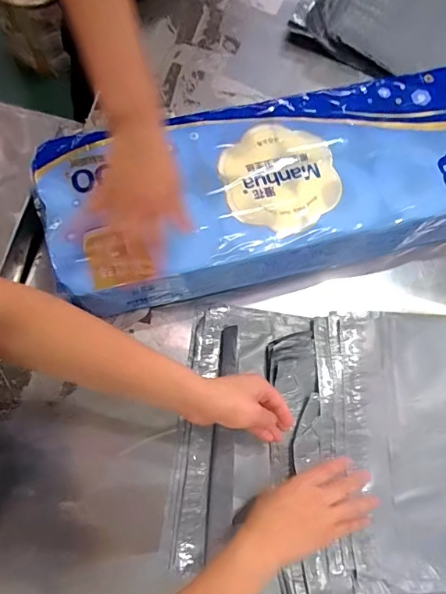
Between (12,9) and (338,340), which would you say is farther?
(12,9)

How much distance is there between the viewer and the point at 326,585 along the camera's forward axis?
1.621 ft

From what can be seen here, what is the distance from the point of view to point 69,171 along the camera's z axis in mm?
520

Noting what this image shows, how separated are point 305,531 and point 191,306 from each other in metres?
0.321

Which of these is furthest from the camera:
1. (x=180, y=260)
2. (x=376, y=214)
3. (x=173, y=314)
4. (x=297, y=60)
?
(x=297, y=60)

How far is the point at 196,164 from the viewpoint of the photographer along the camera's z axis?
0.544 meters

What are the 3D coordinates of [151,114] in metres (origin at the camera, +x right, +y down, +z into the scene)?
(-0.068, -0.167, 0.420)

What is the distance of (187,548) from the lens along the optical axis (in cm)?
50.2

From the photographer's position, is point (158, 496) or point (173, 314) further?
point (173, 314)

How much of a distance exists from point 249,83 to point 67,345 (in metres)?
0.572

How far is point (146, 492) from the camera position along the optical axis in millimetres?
521

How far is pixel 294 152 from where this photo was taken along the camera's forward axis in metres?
0.564

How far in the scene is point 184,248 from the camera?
1.599 ft

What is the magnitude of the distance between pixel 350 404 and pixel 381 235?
0.220m

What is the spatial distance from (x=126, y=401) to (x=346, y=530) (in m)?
0.299

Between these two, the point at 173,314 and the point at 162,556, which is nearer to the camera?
the point at 162,556

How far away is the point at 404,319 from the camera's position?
611 millimetres

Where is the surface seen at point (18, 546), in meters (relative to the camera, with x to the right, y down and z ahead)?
(-0.249, 0.305, 0.497)

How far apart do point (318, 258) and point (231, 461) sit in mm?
287

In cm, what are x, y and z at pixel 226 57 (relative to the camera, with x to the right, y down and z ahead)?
(0.4, -37.7, 73.7)

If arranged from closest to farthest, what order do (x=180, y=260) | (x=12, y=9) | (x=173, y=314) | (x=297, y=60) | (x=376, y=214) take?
(x=180, y=260) → (x=376, y=214) → (x=173, y=314) → (x=297, y=60) → (x=12, y=9)

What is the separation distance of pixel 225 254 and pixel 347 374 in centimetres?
22.8

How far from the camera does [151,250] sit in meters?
0.482
